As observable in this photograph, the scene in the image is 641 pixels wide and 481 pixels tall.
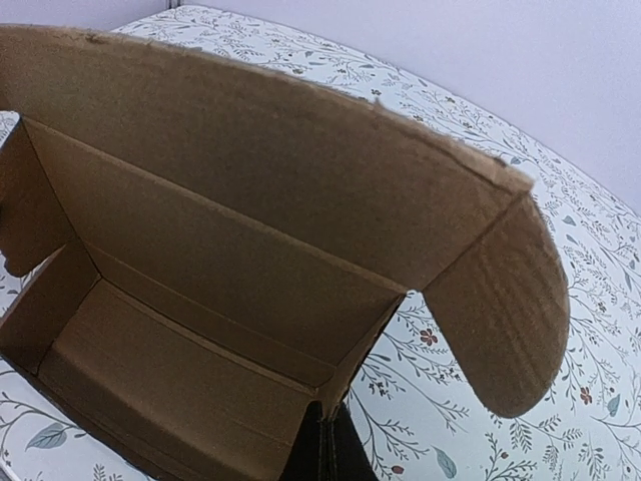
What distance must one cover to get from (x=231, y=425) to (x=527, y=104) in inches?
24.14

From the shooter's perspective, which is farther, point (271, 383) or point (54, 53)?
point (271, 383)

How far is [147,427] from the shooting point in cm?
16.2

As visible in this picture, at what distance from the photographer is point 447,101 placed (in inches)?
19.79

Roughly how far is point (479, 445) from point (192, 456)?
18.8 centimetres

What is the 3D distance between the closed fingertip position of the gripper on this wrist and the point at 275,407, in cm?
10.8

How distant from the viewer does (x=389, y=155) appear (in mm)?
59

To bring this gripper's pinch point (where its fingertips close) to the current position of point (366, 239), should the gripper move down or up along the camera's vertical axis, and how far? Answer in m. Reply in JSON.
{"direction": "up", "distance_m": 0.052}

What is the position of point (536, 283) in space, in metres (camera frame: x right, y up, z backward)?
(0.042, -0.009, -0.058)

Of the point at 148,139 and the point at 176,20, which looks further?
the point at 176,20

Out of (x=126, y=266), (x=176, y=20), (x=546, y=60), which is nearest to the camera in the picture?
(x=126, y=266)

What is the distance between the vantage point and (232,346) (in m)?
0.19

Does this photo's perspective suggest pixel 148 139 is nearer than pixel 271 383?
Yes

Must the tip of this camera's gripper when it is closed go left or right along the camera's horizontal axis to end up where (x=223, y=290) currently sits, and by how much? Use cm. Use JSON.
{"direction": "left", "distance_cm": 4.1}

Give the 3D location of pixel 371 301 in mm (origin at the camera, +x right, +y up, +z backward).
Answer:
(15, -19, -103)

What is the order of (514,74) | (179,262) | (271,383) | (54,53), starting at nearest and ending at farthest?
(54,53) < (179,262) < (271,383) < (514,74)

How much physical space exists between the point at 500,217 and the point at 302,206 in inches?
1.71

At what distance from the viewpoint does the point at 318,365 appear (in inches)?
6.47

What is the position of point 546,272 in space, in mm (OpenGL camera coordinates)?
(43, -6, -56)

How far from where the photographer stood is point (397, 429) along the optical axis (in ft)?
0.63

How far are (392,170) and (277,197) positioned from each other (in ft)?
0.10

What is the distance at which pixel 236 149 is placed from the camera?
0.07 meters

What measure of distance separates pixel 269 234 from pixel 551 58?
0.58 m

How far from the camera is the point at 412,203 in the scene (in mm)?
67

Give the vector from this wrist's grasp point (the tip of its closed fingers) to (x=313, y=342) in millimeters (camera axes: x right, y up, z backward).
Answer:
(-5, 8, -51)

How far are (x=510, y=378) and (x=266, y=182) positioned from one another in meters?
0.07

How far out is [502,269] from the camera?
65 millimetres
